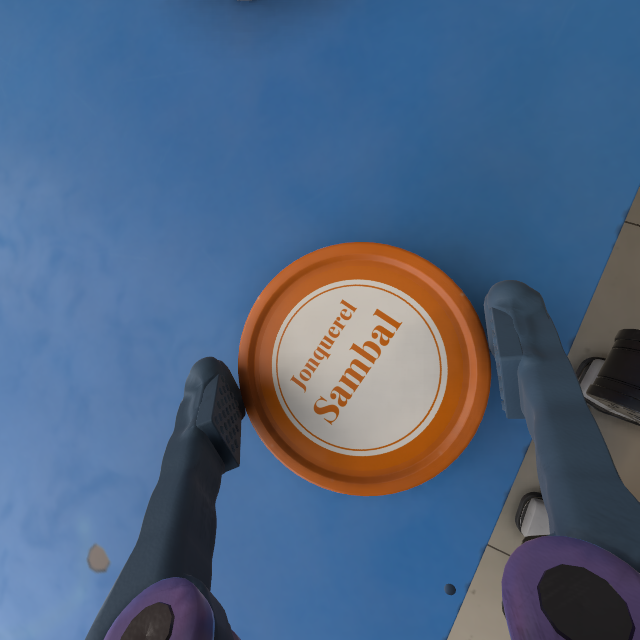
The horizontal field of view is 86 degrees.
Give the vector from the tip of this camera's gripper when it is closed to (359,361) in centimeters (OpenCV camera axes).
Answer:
(0.3, 0.3, -0.2)

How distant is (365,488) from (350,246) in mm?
92

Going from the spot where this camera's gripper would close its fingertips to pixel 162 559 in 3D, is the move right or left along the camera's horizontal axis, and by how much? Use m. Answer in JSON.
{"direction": "left", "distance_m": 0.045}

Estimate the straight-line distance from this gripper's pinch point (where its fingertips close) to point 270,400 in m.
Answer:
0.04

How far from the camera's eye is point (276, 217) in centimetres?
19.7

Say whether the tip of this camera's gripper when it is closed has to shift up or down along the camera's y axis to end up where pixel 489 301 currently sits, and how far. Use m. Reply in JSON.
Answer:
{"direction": "up", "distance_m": 0.019}

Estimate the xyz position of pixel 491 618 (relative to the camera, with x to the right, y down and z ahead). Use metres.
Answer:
(0.404, 0.704, 0.805)

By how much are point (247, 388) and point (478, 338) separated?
9.1 centimetres

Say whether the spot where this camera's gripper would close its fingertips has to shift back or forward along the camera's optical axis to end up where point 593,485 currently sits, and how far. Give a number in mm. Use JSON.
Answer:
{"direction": "back", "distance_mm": 79}

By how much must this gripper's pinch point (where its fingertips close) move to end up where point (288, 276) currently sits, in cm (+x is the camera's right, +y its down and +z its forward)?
(-2.5, -3.0, 0.4)

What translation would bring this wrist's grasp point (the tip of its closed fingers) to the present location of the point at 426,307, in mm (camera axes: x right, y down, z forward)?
(27, -17, -7)

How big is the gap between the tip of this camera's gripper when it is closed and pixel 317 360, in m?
0.01

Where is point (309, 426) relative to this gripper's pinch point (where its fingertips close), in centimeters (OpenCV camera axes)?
(-1.7, 3.0, 0.1)

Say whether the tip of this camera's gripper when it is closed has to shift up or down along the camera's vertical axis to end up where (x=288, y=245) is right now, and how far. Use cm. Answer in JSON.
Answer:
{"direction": "up", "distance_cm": 5.5}

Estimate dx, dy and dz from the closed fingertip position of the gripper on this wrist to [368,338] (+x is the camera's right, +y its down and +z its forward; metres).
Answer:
(0.006, -0.005, -0.003)

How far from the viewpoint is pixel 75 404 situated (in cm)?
22.3

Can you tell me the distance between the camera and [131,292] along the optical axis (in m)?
0.22

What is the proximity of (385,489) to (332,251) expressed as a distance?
0.09m

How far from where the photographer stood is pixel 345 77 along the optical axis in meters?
0.19

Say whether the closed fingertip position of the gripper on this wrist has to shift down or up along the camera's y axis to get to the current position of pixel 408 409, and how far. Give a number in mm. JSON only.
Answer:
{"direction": "down", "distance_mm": 21}
